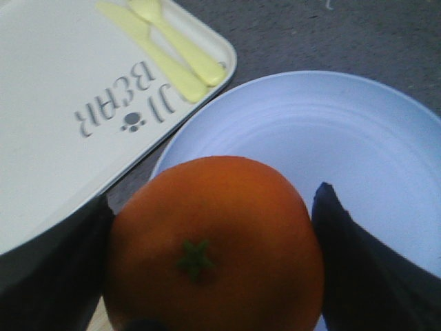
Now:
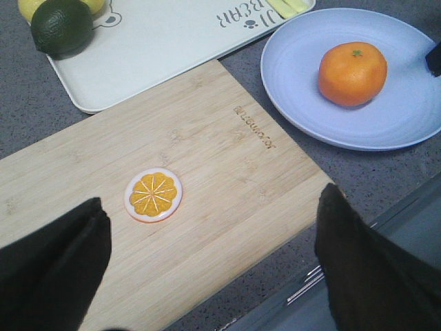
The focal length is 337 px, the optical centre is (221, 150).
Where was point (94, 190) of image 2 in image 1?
out of view
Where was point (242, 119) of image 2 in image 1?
out of view
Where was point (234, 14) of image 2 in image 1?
[105, 103]
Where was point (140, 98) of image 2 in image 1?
out of view
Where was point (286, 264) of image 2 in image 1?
out of view
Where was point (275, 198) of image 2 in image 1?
out of view
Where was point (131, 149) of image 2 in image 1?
out of view
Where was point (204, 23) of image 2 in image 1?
[54, 134]
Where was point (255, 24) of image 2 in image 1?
[142, 121]
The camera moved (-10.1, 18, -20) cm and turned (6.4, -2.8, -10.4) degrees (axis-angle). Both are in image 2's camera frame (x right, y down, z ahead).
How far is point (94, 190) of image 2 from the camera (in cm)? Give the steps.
Match in image 1: out of view, so can't triangulate
Depth by eye ≈ 33.8 cm
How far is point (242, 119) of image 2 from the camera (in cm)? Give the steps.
Match in image 1: out of view, so can't triangulate
Depth by eye ≈ 38.4 cm
